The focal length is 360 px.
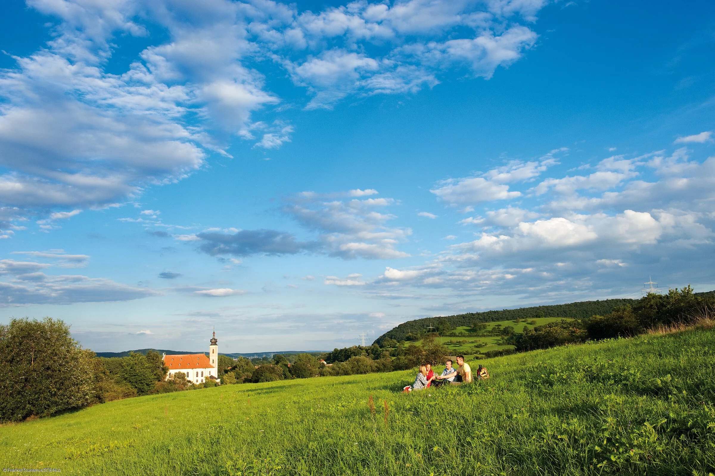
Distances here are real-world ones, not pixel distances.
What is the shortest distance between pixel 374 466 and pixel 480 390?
5920 millimetres

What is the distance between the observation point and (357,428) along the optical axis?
28.2 ft

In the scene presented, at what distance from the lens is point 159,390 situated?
79.8 meters

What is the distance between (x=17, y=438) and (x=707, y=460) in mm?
30276

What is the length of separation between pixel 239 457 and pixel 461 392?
681 cm

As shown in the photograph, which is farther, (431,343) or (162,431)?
(431,343)

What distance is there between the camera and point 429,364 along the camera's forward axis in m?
17.1

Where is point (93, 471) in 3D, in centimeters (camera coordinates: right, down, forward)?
(-675, 598, 933)

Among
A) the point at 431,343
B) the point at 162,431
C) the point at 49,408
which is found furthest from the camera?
the point at 431,343

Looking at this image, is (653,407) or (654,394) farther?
(654,394)

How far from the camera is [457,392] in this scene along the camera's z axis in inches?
446

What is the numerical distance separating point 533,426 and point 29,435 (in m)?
29.2

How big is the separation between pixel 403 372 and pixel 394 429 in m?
22.4

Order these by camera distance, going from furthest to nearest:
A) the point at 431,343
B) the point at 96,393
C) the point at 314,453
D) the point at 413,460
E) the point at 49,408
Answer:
the point at 431,343 → the point at 96,393 → the point at 49,408 → the point at 314,453 → the point at 413,460

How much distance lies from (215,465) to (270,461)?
1644mm

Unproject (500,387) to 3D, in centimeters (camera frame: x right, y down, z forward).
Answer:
(436, 456, 1109)

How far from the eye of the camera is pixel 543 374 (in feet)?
39.5

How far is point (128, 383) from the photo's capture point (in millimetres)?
72938

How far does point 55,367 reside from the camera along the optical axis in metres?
36.1

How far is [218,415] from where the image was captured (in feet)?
59.7

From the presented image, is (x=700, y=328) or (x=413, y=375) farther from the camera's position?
(x=413, y=375)

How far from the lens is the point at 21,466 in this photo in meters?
12.0

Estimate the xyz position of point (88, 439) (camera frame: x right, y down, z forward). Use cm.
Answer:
(-1159, 868, 1571)
